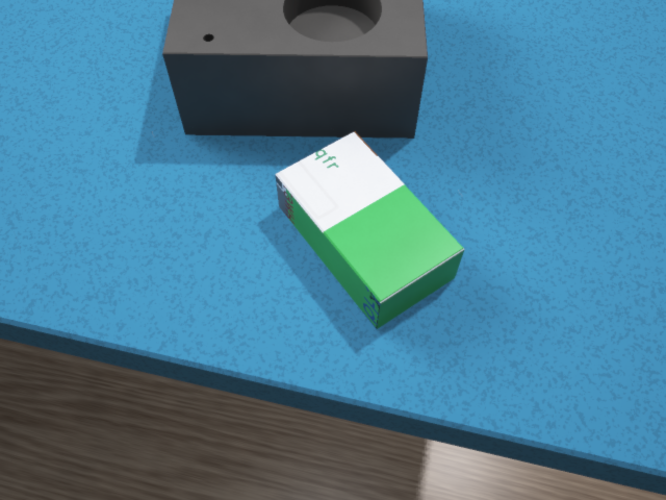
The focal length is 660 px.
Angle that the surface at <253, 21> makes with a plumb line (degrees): 90
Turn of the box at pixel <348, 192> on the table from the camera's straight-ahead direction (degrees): 35
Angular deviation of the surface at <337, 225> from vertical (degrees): 90
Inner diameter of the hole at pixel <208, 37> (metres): 0.006
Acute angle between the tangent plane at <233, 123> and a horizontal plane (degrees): 90
